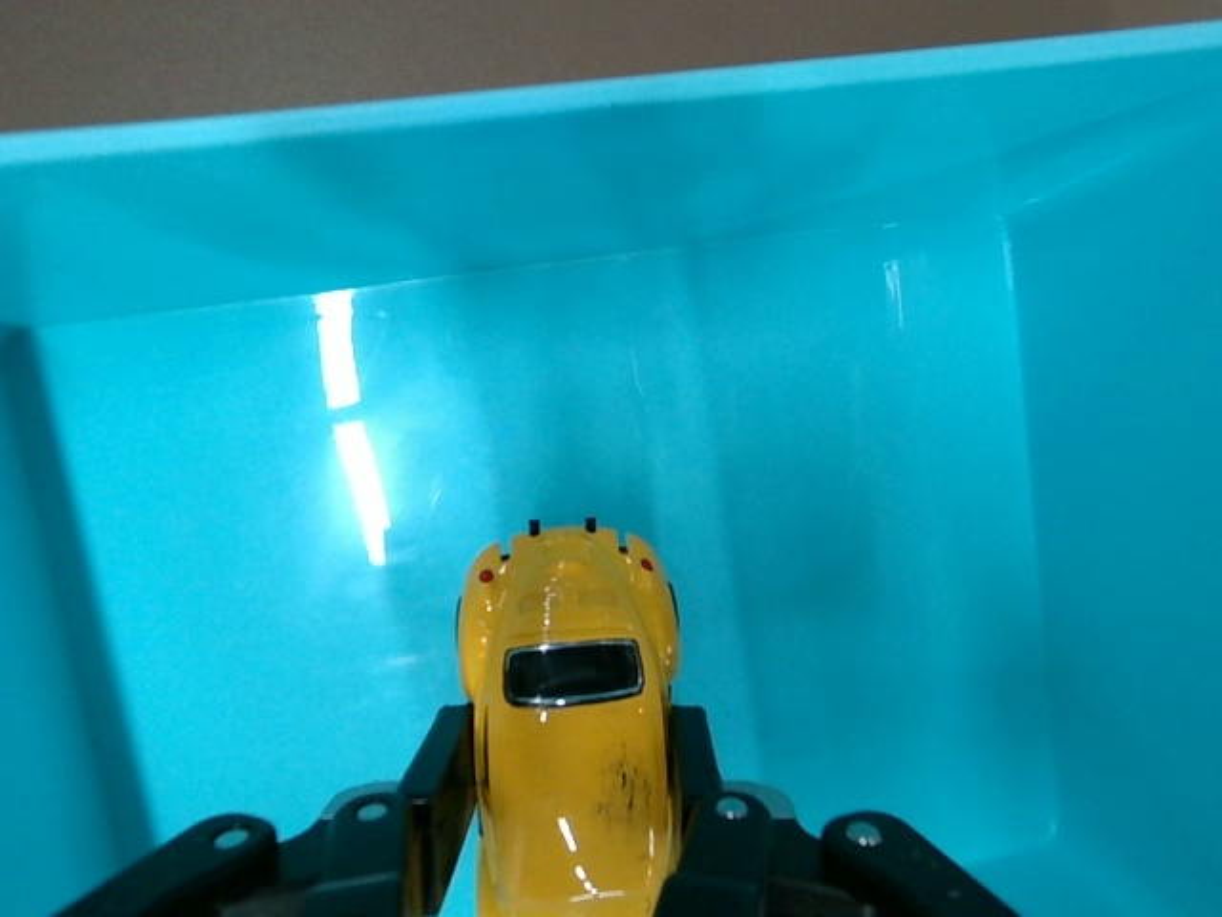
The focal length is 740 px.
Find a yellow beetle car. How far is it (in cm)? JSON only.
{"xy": [566, 616], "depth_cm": 15.0}
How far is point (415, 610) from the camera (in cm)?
22.1
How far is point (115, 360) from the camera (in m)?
0.201
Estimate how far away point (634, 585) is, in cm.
16.3
